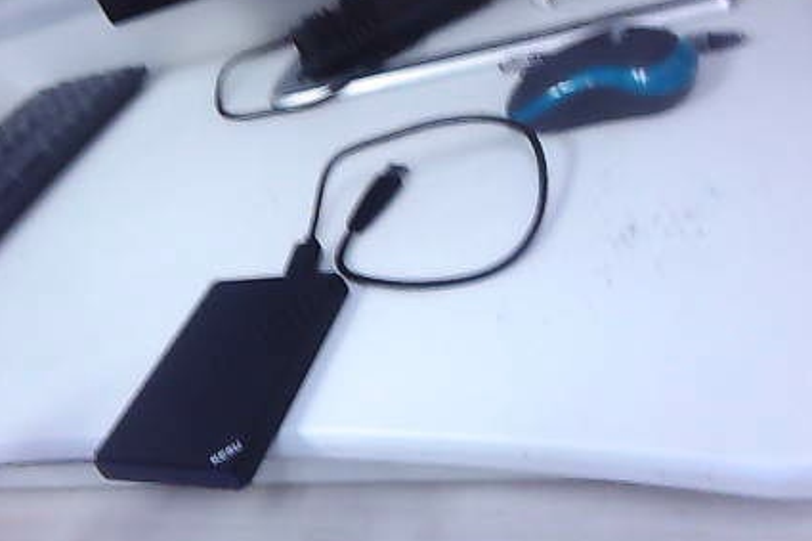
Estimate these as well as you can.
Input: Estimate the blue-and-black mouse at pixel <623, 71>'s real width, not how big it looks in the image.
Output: About 4.4 cm
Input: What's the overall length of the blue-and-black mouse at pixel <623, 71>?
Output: About 9.2 cm
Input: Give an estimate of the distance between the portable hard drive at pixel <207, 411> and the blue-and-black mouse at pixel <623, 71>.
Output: About 25.5 cm
